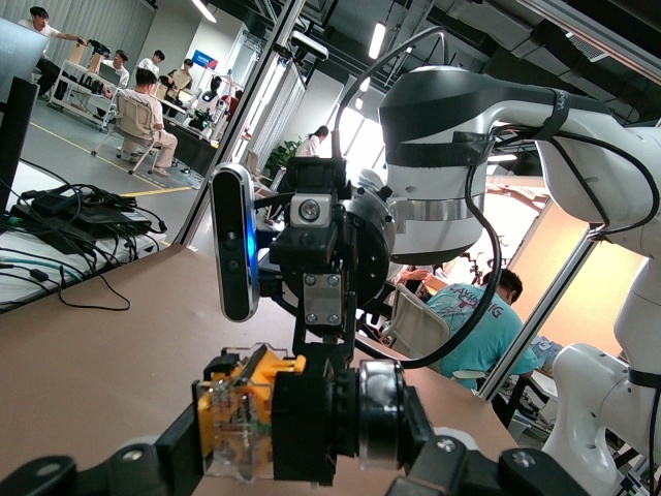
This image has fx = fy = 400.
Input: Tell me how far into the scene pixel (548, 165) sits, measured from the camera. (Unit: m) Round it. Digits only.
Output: 0.46
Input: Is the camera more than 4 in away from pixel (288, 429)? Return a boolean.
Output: true
